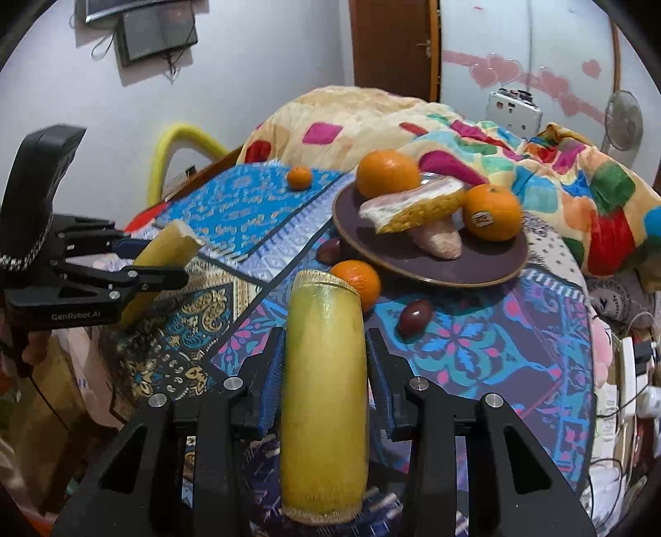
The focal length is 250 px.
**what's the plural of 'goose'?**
geese

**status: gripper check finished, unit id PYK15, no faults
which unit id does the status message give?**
it's PYK15

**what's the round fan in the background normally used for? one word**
cooling

**Find the distance between the plate located at (488, 264) and the camera. Report lengths in inches. Digits only.**
7.1

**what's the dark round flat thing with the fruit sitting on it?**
it's a plate.

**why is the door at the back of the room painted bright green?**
the door isn't green, it's brown.

